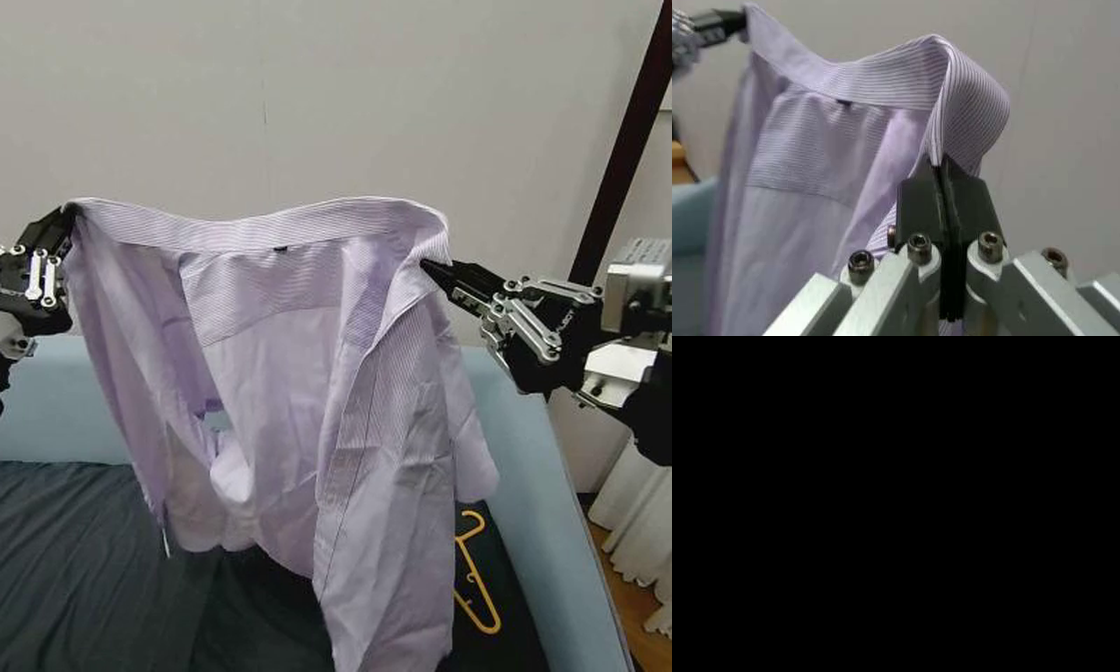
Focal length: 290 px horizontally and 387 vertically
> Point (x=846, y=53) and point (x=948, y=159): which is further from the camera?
Point (x=846, y=53)
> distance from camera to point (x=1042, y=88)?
Approx. 494 millimeters
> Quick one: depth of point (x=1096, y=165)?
Approx. 428 millimeters
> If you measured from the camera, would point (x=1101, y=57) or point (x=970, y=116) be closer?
Point (x=970, y=116)
